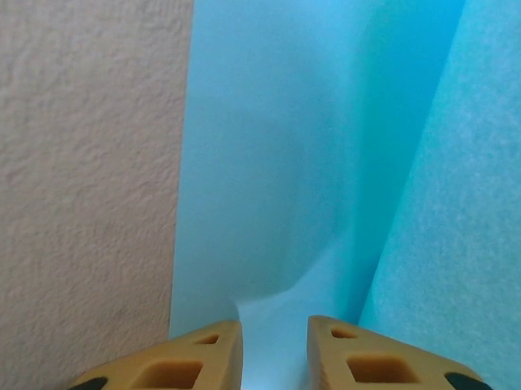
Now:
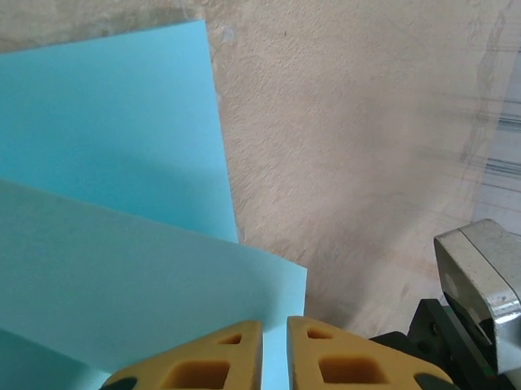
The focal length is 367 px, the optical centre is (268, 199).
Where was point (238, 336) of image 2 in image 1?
on the gripper
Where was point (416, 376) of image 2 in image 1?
on the gripper
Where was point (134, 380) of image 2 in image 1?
on the gripper
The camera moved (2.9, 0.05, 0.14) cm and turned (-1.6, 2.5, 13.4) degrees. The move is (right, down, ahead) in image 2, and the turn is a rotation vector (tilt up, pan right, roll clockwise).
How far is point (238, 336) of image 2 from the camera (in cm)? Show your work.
Match in image 1: it moves with the camera, so can't triangulate
Depth ≈ 8.0 cm
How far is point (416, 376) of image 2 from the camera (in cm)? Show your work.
Match in image 1: it moves with the camera, so can't triangulate
Depth ≈ 6.2 cm
